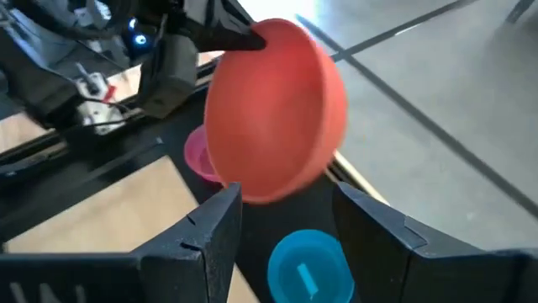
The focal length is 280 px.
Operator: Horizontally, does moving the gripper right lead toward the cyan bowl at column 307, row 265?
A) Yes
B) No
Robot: A
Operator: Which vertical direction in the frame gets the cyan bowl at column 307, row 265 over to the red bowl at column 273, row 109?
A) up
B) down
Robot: A
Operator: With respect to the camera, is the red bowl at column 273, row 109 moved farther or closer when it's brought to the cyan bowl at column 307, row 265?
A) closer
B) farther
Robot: B
